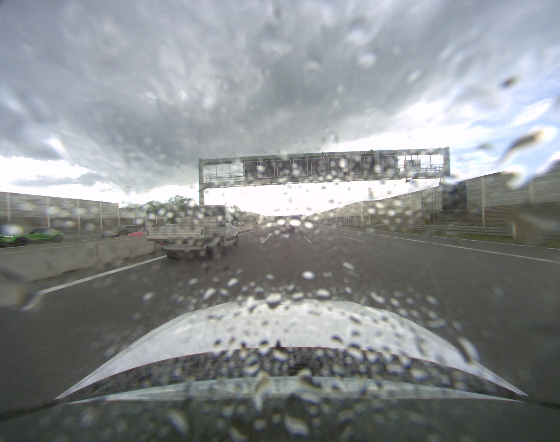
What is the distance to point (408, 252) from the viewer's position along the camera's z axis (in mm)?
9533

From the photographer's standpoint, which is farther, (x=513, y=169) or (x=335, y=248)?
(x=513, y=169)

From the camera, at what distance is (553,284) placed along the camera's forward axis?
4721 millimetres

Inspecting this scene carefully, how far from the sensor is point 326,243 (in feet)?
44.2

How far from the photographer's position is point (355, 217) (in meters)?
48.7

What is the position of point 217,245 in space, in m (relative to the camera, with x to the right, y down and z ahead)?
(-2.88, 1.09, 9.08)

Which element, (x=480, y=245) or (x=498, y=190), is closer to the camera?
(x=480, y=245)

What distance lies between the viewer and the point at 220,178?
78.5 feet

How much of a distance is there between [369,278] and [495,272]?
11.9 feet

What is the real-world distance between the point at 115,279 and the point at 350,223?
1866 inches

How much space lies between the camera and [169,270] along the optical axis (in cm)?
658

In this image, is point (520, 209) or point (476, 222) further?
point (476, 222)

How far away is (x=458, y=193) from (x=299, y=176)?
1624 centimetres

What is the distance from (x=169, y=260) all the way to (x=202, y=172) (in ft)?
57.1

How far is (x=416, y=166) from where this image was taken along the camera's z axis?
22173mm

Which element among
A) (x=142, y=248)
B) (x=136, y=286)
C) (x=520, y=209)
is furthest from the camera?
(x=520, y=209)

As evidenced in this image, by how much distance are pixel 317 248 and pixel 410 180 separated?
18569mm

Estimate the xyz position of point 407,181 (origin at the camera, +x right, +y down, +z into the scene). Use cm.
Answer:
(1412, -435, 2403)

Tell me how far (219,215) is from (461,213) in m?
26.7

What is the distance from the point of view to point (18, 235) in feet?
54.0

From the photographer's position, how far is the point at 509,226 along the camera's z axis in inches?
637

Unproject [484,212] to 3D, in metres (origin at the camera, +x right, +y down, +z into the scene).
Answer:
(19.82, -0.68, 20.69)

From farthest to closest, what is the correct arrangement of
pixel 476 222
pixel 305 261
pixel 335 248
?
pixel 476 222 → pixel 335 248 → pixel 305 261
